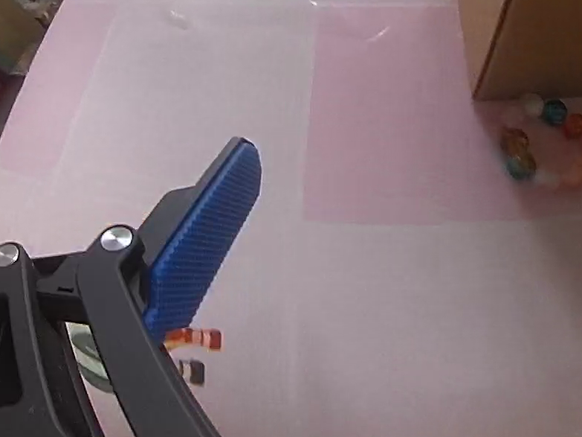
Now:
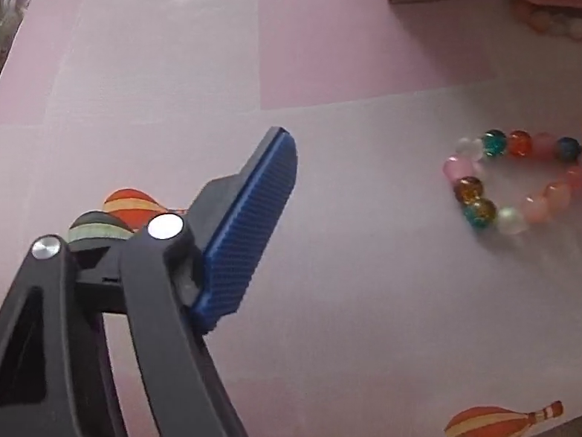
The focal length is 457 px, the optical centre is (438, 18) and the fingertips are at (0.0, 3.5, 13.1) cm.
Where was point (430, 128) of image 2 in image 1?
[499, 272]
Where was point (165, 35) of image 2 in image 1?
[199, 98]
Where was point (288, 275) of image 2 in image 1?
[314, 427]
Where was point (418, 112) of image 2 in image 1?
[488, 250]
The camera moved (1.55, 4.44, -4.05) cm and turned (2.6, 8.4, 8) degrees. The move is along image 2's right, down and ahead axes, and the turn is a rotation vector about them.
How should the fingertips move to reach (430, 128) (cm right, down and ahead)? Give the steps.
Match in image 1: (499, 272)
Lens distortion: too large to triangulate
Depth by eye: about 17.2 cm
Right of the camera = (x - centre x) * depth / focal length = (430 - 438) * 17.2 / 457 = -0.3 cm
Down from the camera = (y - centre y) * depth / focal length = (128 - 18) * 17.2 / 457 = 4.1 cm
Offset = (right, down, depth) - fingertips = (-0.3, 4.1, 17.2) - (0.0, 3.5, 13.1) = (-0.3, 0.6, 4.1) cm
Between the fingers? no
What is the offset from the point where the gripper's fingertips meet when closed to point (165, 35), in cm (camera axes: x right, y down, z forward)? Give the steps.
Match in image 1: (199, 98)
Lens distortion: too large to triangulate
Depth by eye: about 18.3 cm
Right of the camera: about -12.6 cm
Down from the camera: about 0.8 cm
Offset = (right, down, depth) - fingertips = (-12.6, 0.8, 18.3) - (0.0, 3.5, 13.1) = (-12.6, -2.7, 5.2) cm
Between the fingers? no
